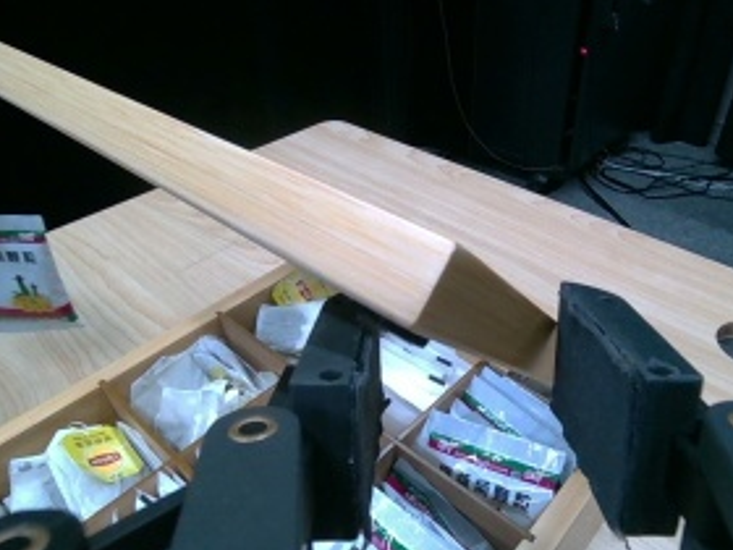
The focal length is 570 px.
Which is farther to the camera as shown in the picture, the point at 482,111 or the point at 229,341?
the point at 482,111

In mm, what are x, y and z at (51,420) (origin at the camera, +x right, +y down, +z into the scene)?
(-149, 69, 284)

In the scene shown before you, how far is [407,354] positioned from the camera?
315 millimetres

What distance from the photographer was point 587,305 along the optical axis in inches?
3.48

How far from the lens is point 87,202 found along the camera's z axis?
111.9 centimetres

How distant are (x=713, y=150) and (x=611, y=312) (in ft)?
8.124

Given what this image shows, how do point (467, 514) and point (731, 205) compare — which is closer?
point (467, 514)

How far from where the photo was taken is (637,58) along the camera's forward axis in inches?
76.12

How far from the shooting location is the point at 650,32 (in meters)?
1.919

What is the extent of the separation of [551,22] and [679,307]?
145.5 centimetres

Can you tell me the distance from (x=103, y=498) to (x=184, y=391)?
0.063 metres

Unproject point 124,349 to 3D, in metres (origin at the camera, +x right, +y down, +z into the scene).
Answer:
(-0.172, 0.054, 0.426)

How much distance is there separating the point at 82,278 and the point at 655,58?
2.198 m

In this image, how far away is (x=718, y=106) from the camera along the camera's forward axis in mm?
2061

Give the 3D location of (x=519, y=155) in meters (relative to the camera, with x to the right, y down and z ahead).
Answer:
(0.526, -0.406, 1.909)

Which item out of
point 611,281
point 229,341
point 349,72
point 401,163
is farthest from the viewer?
point 349,72

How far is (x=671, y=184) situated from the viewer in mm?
1909

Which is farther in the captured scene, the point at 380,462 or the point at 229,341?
the point at 229,341

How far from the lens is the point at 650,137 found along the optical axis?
222.5 cm

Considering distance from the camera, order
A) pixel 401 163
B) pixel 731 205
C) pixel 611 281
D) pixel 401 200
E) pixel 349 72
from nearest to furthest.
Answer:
1. pixel 611 281
2. pixel 401 200
3. pixel 401 163
4. pixel 349 72
5. pixel 731 205

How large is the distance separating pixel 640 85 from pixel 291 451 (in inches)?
92.45

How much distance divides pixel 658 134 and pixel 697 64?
0.285 metres

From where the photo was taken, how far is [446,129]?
196.2 centimetres
